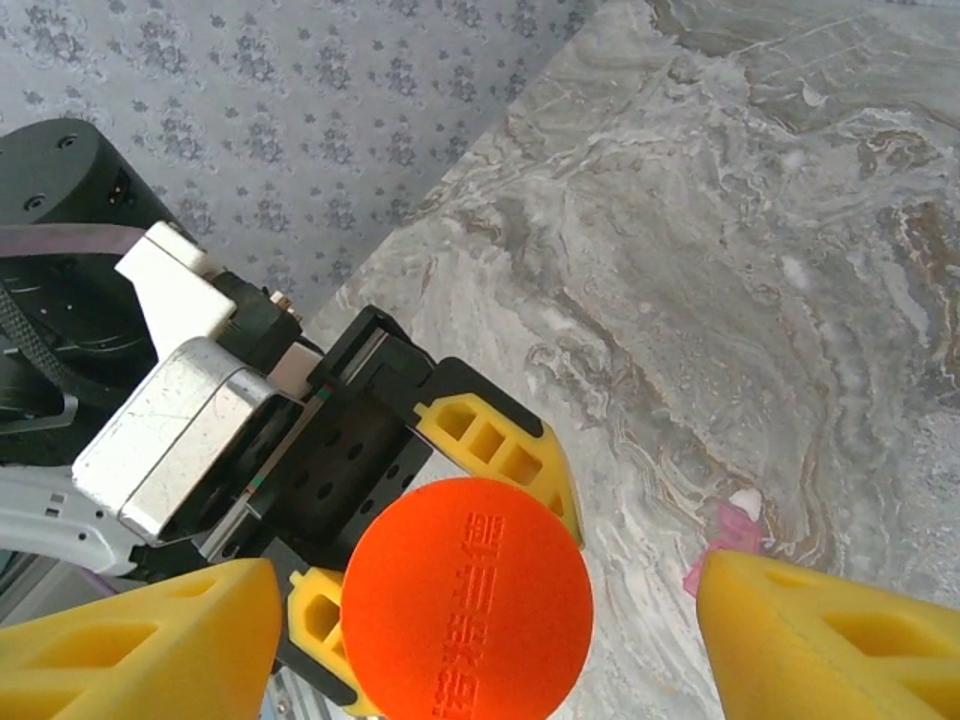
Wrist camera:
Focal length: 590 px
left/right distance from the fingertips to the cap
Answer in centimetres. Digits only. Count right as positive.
-0.4
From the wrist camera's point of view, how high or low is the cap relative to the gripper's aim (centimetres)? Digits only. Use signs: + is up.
-1.7
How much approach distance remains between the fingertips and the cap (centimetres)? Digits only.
1.2
